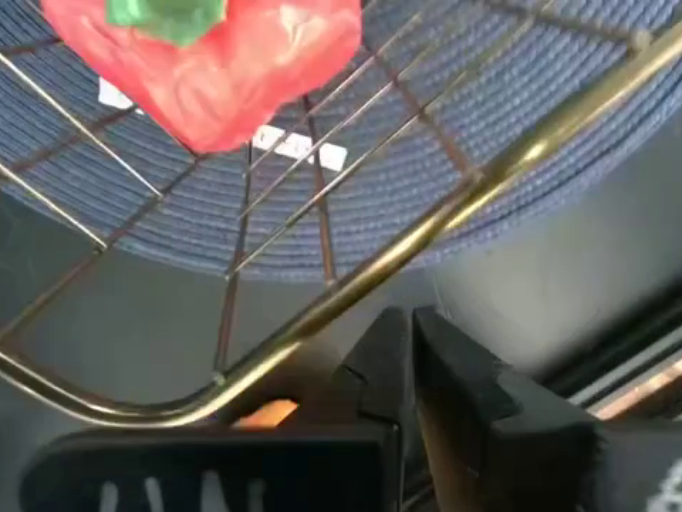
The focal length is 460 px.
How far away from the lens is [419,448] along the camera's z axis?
25.7 centimetres

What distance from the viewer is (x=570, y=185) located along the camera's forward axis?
19.6cm

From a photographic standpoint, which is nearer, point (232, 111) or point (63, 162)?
point (232, 111)

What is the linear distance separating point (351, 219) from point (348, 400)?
0.486ft

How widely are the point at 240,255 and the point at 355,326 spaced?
66mm

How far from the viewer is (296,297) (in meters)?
0.224

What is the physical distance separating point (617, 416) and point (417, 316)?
0.200 meters

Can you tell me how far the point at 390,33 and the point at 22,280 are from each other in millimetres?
203

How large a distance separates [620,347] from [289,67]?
213 mm

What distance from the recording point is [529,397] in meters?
0.063

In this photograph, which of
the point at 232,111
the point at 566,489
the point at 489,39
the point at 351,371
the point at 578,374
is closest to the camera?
the point at 566,489

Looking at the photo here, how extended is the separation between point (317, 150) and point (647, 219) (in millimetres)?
153

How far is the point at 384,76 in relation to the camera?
183mm

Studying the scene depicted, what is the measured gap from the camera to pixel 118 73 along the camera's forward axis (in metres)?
0.113

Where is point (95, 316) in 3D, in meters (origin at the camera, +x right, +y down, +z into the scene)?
(-0.120, 0.030, 0.235)

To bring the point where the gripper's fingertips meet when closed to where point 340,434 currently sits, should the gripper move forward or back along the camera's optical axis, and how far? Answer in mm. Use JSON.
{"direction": "back", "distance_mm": 72}

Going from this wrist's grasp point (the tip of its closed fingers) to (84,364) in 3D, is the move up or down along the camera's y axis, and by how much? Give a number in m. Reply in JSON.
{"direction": "down", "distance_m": 0.039}

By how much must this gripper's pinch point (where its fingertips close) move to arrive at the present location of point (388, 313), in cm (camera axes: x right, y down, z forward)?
(-0.8, -0.5, -1.1)

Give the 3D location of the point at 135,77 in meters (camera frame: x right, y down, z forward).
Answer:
(-0.048, -0.042, 0.112)

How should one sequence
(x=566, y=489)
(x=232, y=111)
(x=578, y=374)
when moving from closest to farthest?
(x=566, y=489)
(x=232, y=111)
(x=578, y=374)

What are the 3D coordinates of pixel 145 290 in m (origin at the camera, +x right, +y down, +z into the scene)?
(-0.093, 0.017, 0.228)

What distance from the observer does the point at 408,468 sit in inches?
10.37

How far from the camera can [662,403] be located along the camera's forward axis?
8.91 inches

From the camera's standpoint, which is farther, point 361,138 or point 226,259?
point 226,259

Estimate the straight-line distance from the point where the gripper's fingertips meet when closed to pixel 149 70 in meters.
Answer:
0.088

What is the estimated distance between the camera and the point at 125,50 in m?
0.109

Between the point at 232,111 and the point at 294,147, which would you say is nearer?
the point at 232,111
